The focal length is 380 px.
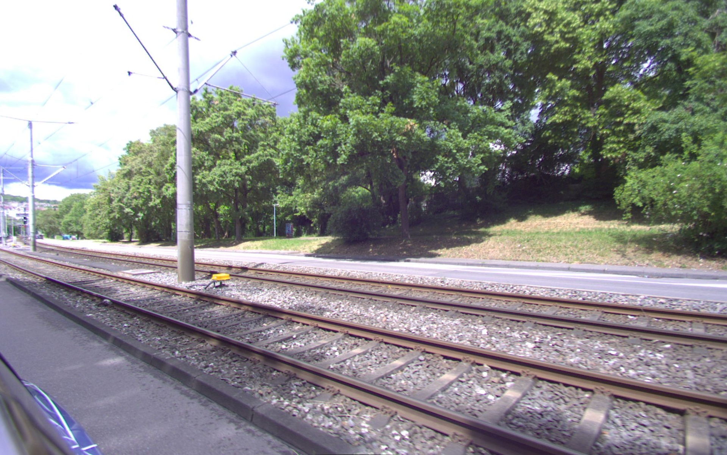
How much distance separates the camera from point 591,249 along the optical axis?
14.3 meters

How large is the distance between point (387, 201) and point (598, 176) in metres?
15.3

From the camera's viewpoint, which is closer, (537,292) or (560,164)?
(537,292)

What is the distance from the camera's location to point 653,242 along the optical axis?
44.5ft

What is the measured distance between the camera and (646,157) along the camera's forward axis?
17.4m

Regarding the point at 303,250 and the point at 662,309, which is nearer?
the point at 662,309

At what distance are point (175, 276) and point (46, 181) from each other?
1125 inches

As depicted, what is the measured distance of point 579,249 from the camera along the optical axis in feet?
48.2

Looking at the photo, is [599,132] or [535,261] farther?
[599,132]

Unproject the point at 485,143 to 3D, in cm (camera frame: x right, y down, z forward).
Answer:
(544, -343, 1616)

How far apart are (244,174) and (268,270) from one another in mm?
17337

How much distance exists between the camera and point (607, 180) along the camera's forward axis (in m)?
23.7

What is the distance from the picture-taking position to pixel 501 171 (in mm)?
27151

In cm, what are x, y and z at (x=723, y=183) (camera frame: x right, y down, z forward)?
(1108, -127, 1144)

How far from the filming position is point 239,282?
11.0 m

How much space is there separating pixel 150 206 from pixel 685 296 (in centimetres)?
3778

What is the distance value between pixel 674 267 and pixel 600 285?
505cm

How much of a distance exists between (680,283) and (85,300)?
14.4 m

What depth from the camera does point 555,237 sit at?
647 inches

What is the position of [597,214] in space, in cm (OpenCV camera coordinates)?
(1391, -65, 2193)

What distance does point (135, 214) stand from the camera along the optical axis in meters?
41.6

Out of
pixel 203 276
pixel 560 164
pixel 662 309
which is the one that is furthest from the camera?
pixel 560 164

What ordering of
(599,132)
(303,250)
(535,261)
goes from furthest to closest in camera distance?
(303,250) > (599,132) > (535,261)
